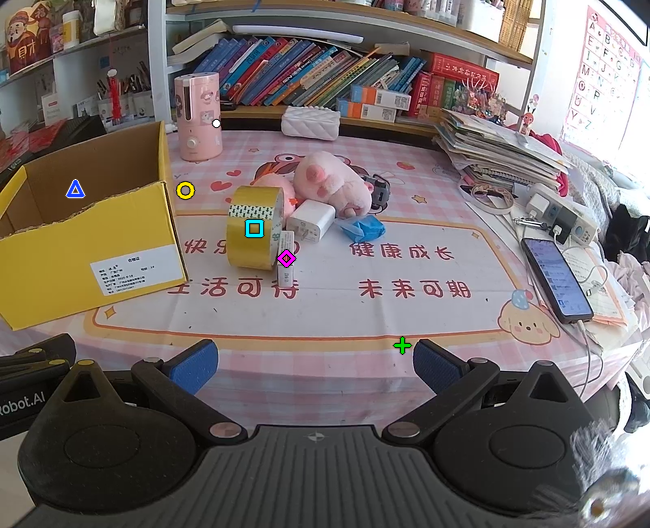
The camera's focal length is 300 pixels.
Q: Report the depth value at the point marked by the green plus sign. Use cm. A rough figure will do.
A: 26
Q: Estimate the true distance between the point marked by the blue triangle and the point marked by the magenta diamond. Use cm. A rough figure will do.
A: 34
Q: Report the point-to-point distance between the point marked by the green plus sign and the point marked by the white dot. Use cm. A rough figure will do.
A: 48
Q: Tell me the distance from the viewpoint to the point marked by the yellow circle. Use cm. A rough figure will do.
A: 43
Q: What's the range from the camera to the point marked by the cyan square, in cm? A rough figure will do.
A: 26
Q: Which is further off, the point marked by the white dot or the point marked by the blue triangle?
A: point marked by the white dot
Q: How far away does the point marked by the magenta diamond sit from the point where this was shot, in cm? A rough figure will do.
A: 29
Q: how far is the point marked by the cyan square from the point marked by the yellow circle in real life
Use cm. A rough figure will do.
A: 24
